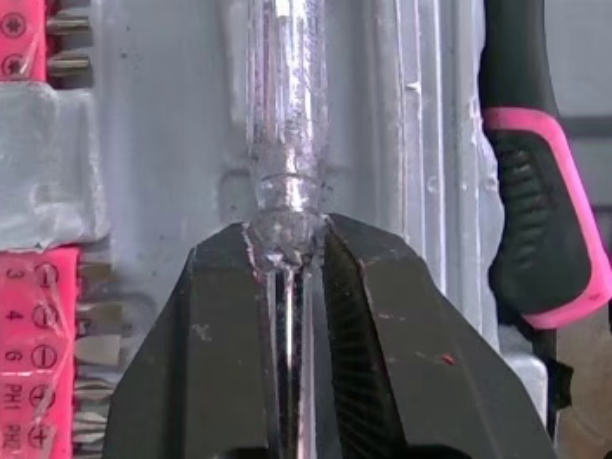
Range to point [330, 217] (cm)? Answer in a sentence.
Answer:
Looking through the camera, point [330, 217] is about 10.1 centimeters away.
Which is farther out, point [9, 331] or point [243, 368]? Answer in a sentence.
Answer:
Between point [243, 368] and point [9, 331], the one that lies farther from the camera is point [9, 331].
I want to know how far point [541, 400] is from the camera. Answer in cm. Answer in a sentence.
Answer:
The camera is separated from point [541, 400] by 13.9 centimeters.
Which is nearest the camera out of point [156, 383] and point [205, 70]? Answer in a sentence.
Answer:
From the camera's viewpoint, the closer of point [156, 383] and point [205, 70] is point [156, 383].
